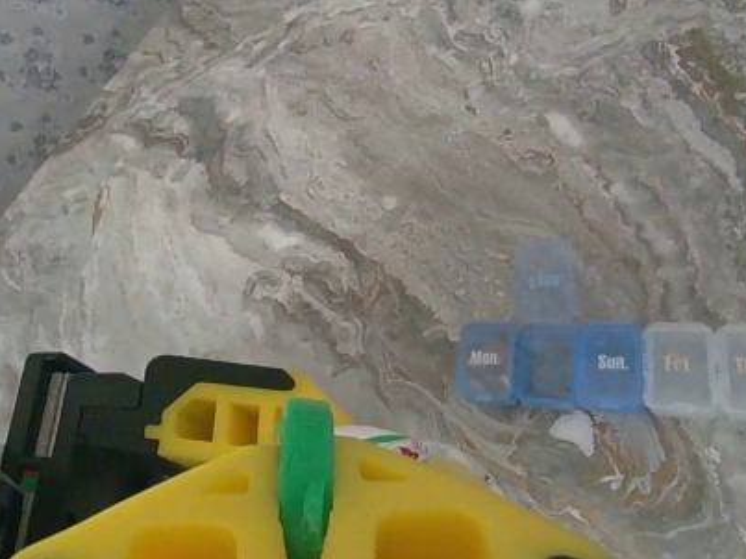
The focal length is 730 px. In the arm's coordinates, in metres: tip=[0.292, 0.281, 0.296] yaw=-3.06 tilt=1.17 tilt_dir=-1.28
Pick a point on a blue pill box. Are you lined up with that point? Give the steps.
Blue pill box: at (608, 376)
Spot straight below the gripper: below the picture
Offset right in the picture ≈ 0.030 m
Offset up in the picture ≈ 0.111 m
Picture right, in the arm's axes = (cos(yaw), sin(yaw)) = (cos(-3.06), sin(-3.06)) = (-0.997, -0.082)
Picture up, in the arm's axes = (-sin(yaw), cos(yaw)) = (0.082, -0.997)
Move = offset right × picture right + offset up × picture up = 0.030 × (-0.997, -0.082) + 0.111 × (0.082, -0.997) = (-0.021, -0.113) m
New position = tip + move = (0.292, 0.281) + (-0.021, -0.113) = (0.271, 0.168) m
Distance to move = √((-0.021)² + (-0.113)²) = 0.115 m
Lined up (within 0.02 m)? 0.115 ≥ 0.02, so no
